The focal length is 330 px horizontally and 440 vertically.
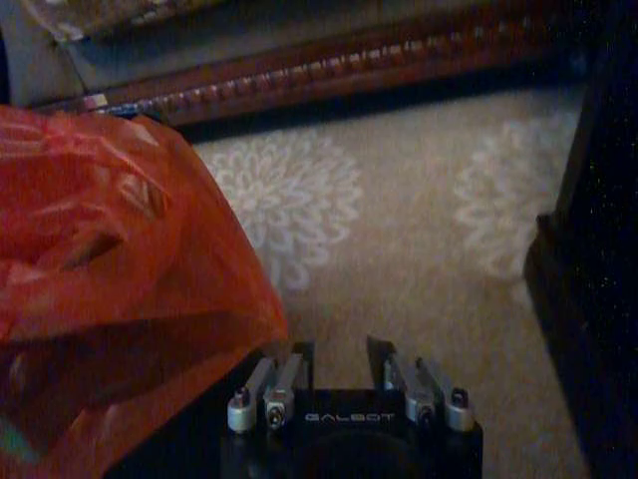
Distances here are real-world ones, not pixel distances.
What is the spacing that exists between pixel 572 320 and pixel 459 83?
565mm

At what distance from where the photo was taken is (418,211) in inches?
21.35

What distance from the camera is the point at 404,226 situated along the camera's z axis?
52.8 centimetres

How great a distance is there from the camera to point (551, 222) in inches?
14.55

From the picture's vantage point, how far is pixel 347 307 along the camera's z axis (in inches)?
17.99

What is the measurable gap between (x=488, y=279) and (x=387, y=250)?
0.14 metres

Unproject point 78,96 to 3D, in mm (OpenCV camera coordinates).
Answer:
(-571, -261, 752)

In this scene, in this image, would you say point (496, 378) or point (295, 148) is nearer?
point (496, 378)

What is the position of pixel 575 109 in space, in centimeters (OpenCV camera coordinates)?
(48.1, -19.4, 61.0)

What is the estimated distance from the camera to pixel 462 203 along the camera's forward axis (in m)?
0.53

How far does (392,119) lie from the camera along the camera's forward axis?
733 millimetres

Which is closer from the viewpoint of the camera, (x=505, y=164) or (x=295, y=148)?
(x=505, y=164)

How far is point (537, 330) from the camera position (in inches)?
14.84

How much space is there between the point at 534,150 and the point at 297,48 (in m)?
0.47

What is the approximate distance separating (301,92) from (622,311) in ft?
1.90

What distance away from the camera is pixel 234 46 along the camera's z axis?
664 millimetres

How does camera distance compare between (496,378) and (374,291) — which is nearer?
(496,378)
